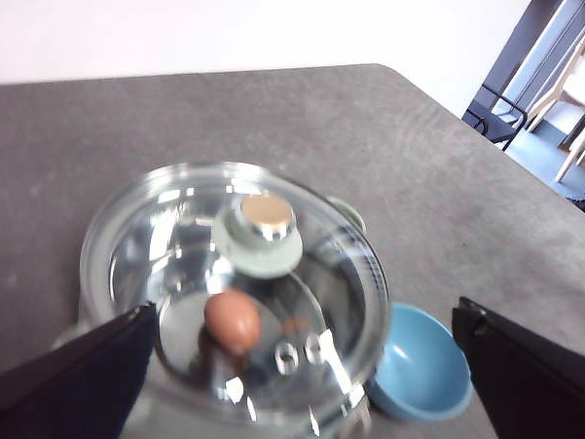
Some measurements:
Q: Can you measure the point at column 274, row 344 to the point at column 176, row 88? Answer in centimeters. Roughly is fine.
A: About 52 cm.
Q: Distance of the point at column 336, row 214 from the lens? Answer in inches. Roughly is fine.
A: About 17 in.
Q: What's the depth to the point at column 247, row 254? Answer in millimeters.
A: About 318 mm.
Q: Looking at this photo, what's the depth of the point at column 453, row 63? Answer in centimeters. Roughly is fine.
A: About 138 cm.
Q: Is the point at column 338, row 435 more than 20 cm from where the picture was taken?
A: Yes.
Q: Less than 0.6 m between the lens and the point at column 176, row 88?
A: No.
